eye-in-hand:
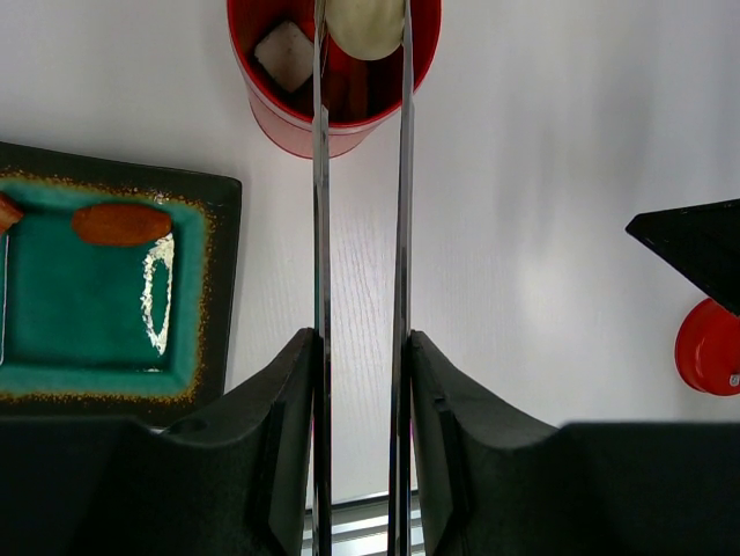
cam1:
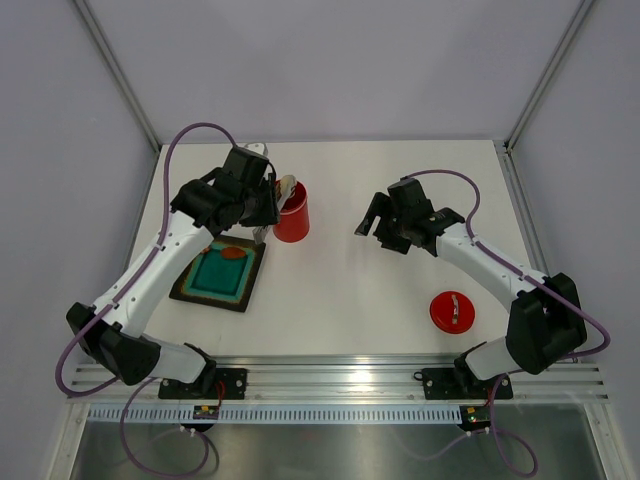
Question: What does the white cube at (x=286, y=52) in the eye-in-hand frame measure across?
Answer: About 3.8 centimetres

